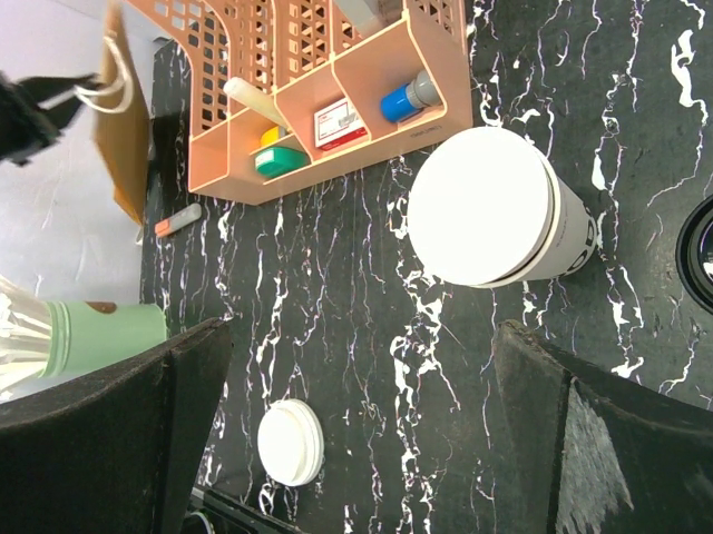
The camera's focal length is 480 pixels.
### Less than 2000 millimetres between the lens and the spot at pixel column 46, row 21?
Yes.

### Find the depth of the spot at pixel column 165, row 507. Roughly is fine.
108 millimetres, roughly.

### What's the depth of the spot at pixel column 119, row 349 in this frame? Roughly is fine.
It's about 728 millimetres away.

